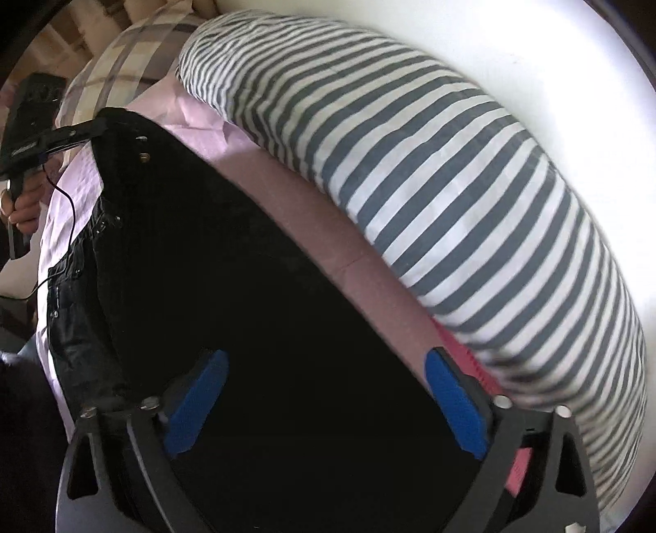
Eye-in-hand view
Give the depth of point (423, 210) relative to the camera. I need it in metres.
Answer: Roughly 0.139 metres.
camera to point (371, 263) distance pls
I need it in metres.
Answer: Roughly 0.195 metres.
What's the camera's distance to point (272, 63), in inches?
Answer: Roughly 6.2 inches.
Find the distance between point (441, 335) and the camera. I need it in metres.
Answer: Roughly 0.174 metres.
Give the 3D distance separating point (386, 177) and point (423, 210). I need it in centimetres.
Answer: Roughly 3.0 centimetres.
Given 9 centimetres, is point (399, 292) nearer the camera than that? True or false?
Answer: False.
